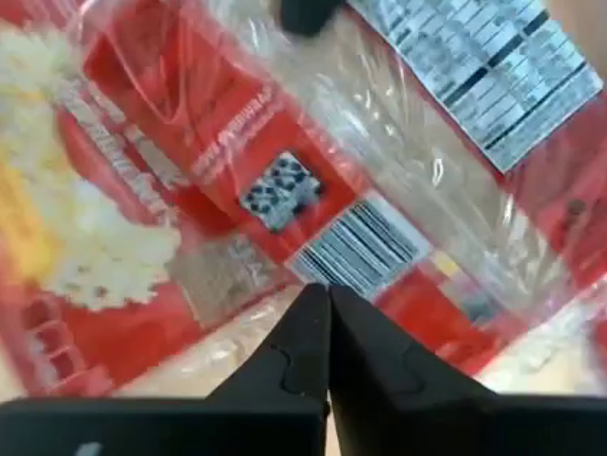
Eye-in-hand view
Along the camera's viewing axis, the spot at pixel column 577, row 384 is 8 in out.
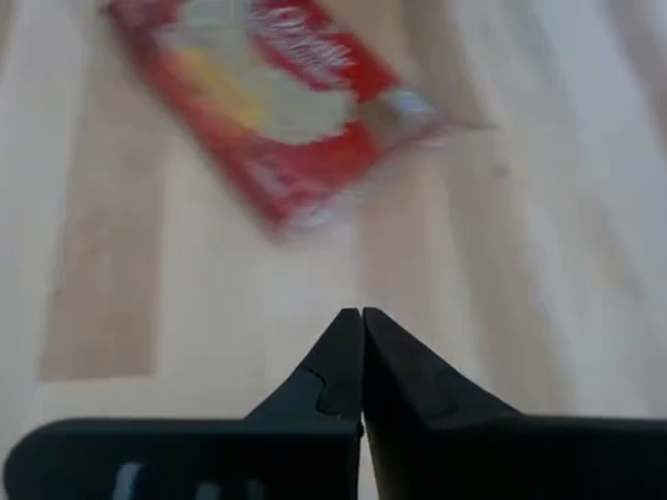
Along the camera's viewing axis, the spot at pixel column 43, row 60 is 10 in out.
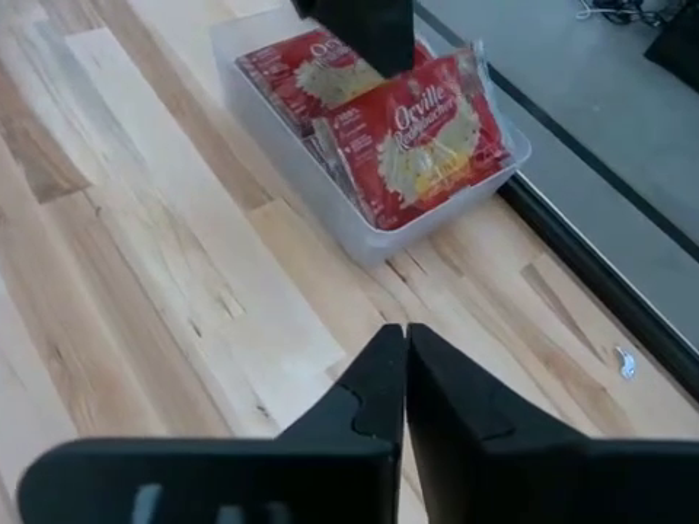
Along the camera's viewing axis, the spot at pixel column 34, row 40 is 19 in out.
